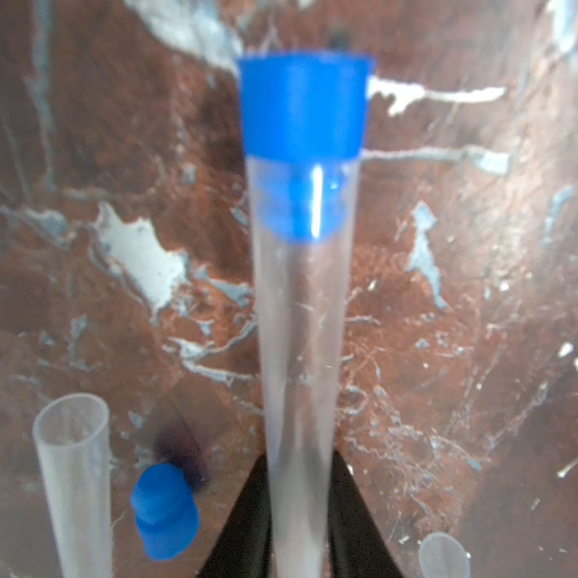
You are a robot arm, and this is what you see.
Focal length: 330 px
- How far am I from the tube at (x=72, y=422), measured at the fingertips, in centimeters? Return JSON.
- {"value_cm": 6.4}
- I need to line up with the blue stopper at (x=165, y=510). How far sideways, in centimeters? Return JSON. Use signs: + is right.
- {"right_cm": -3.7}
